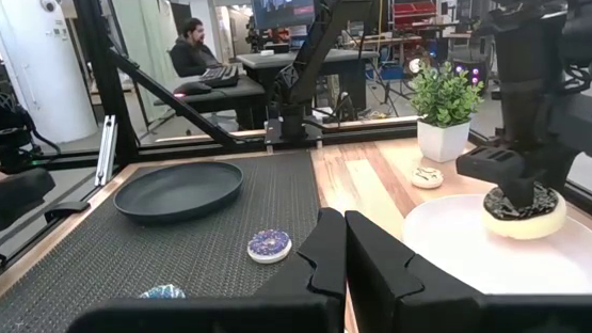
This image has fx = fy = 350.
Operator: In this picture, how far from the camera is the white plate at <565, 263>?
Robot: 12.8 in
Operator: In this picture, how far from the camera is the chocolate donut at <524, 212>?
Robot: 13.6 in
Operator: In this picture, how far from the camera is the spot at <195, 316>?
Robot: 1.5 in
